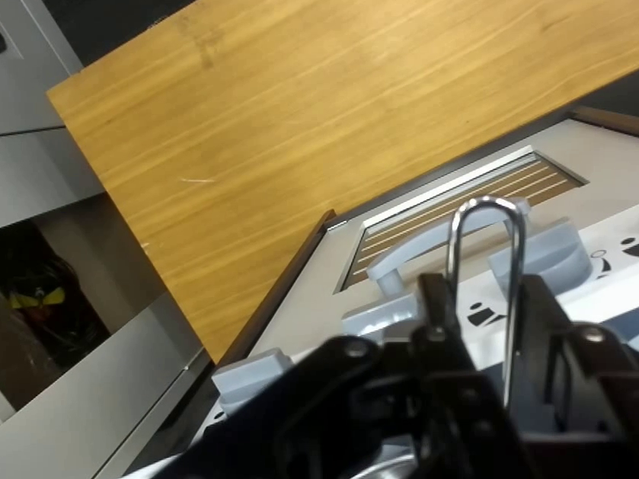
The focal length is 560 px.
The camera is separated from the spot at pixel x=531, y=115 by 61.9 centimeters.
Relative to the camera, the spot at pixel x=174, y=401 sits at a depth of 84.5 centimeters.
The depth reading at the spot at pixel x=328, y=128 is 67.4 centimeters.
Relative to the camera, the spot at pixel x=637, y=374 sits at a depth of 9.9 centimeters.
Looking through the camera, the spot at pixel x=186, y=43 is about 68.6 centimeters away.
